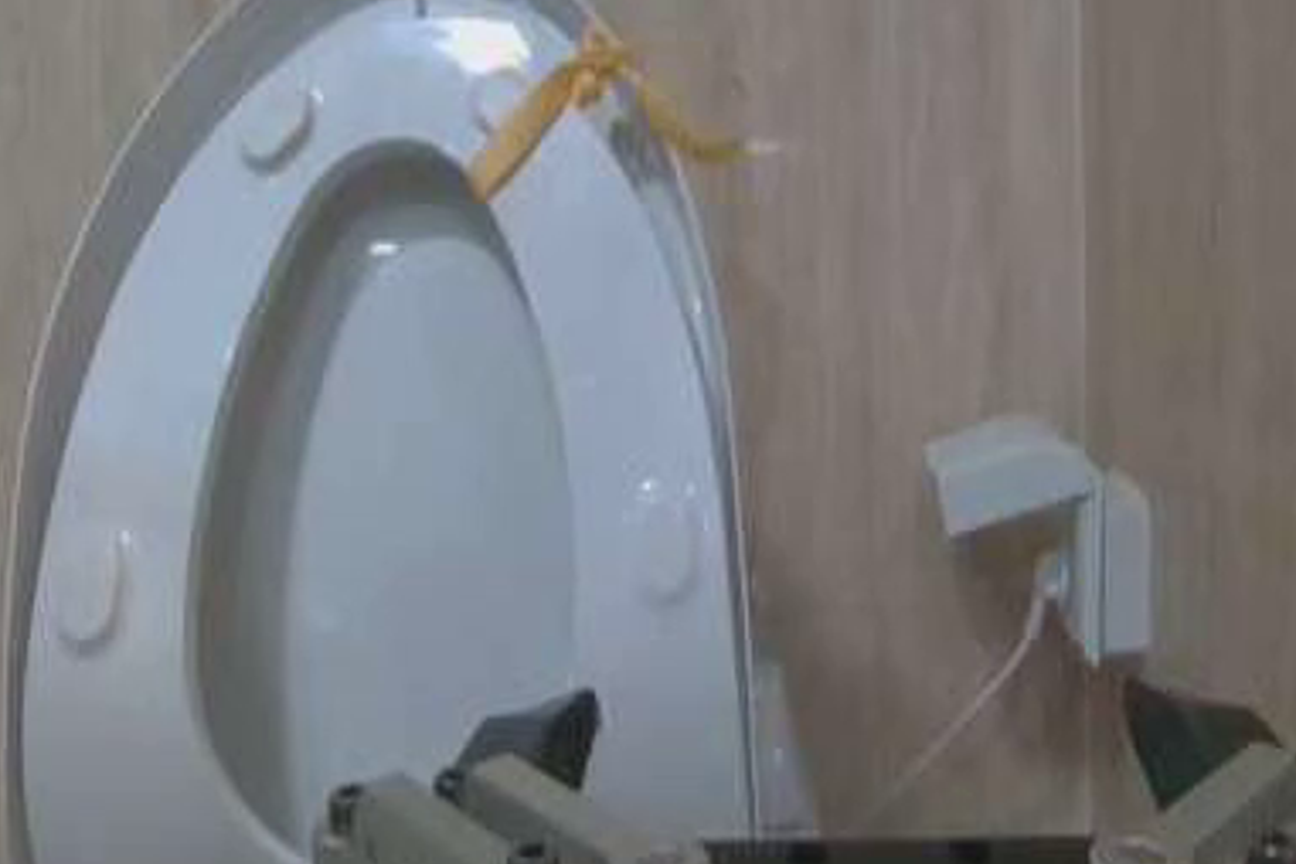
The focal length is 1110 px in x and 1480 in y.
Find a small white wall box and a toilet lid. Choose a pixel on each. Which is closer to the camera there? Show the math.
Small white wall box: pixel (998, 471), depth ~ 81.8 cm
Toilet lid: pixel (379, 477), depth ~ 62.6 cm
Compare the depths: 62.6 < 81.8
Closer: toilet lid
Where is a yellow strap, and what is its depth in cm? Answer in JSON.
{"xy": [603, 62], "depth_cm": 60.6}
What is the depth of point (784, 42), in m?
0.910
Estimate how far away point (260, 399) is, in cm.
59.7
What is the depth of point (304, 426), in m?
0.617
